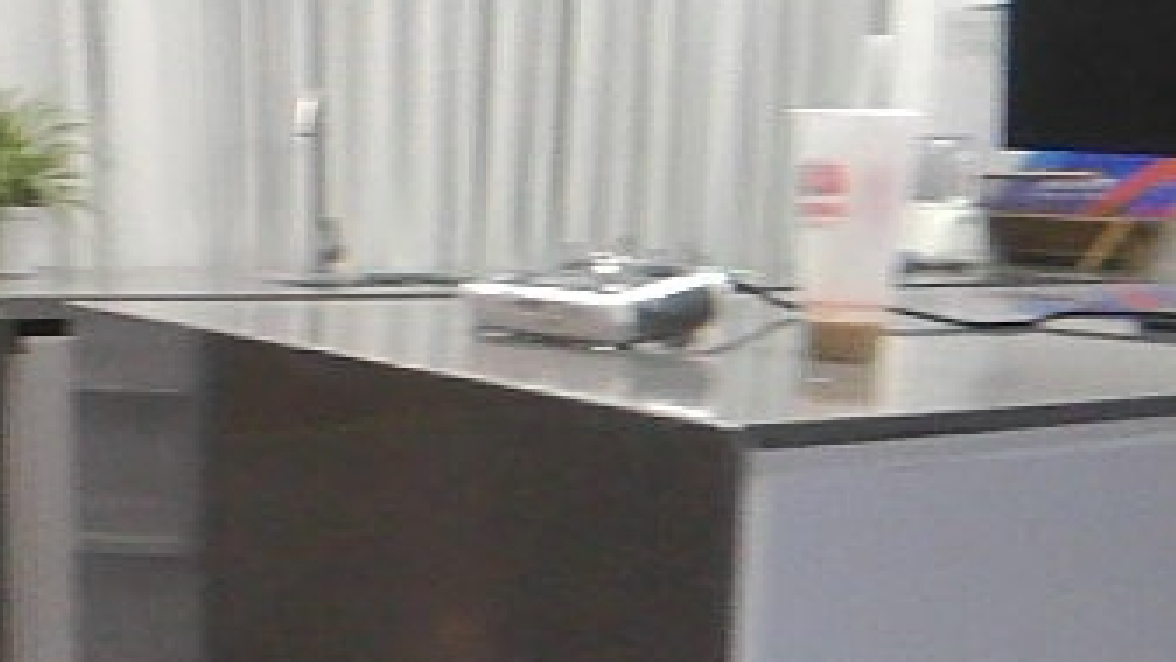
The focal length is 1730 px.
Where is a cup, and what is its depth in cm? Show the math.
Pixel: (852, 148)
Edges: (796, 232), (901, 232)
Span in pixels = 901 − 796 = 105 px
Actual span ≈ 7.2 cm
Depth = focal length × actual span / span in pixels = 1730 × 7.2 / 105 = 118.6 cm
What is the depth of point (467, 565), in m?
1.09
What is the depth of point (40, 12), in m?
3.48
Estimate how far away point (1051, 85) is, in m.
1.76
